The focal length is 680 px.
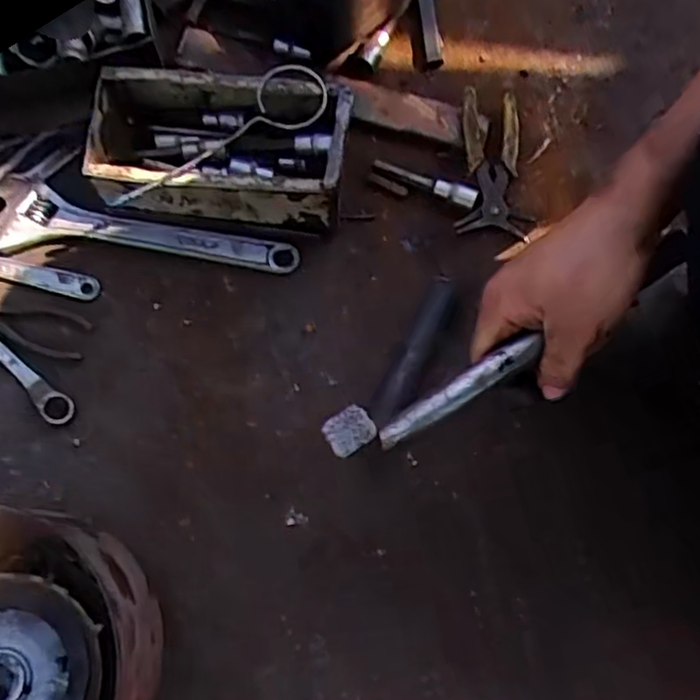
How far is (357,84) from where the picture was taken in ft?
2.027

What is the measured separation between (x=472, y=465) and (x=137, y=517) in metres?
0.278

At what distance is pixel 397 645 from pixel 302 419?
7.63 inches

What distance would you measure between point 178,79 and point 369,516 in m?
0.398

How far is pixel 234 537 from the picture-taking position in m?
0.549

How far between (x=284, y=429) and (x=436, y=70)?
0.360 m

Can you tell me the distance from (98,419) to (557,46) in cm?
53.7

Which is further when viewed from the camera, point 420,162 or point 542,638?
point 420,162

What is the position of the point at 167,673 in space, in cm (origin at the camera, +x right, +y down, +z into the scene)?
(-13.9, 24.7, 51.6)

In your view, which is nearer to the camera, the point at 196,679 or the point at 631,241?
the point at 631,241

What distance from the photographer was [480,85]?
602mm

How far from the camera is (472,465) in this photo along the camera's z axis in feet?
1.838

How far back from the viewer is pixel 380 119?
2.012 feet

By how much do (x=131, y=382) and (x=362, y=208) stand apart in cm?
25.3

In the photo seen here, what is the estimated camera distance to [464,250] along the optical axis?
60.6 cm

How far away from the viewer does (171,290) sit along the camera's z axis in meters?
0.592

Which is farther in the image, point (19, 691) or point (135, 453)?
point (135, 453)

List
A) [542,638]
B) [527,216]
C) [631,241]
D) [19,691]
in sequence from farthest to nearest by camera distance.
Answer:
[527,216] > [542,638] > [19,691] > [631,241]

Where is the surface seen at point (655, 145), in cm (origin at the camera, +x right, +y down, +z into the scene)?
(17.1, -11.4, 37.8)

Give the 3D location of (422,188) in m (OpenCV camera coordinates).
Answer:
(0.066, -0.148, 0.618)

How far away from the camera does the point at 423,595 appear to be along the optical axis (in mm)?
548

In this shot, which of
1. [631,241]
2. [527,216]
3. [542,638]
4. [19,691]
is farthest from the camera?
[527,216]

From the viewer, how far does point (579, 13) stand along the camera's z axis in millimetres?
639
